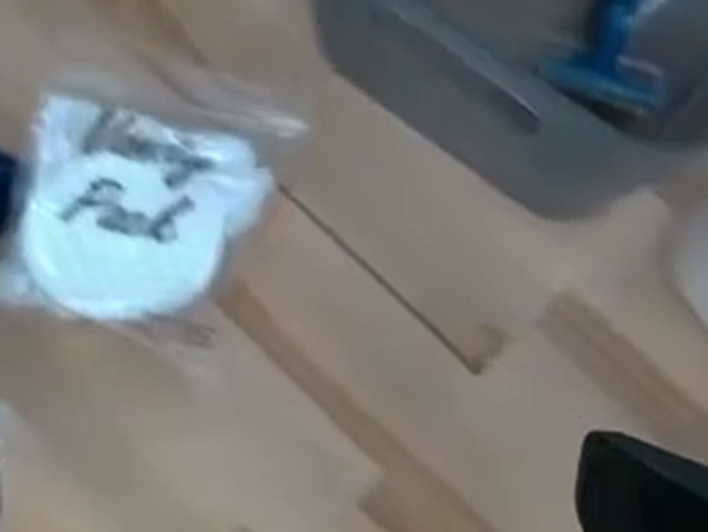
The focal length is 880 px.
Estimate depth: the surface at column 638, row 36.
13.1 in

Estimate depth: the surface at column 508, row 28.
12.9 in

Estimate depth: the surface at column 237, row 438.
11.2 in

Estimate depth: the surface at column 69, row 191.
10.8 in

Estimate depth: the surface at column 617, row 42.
12.4 in

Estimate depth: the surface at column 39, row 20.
12.5 in

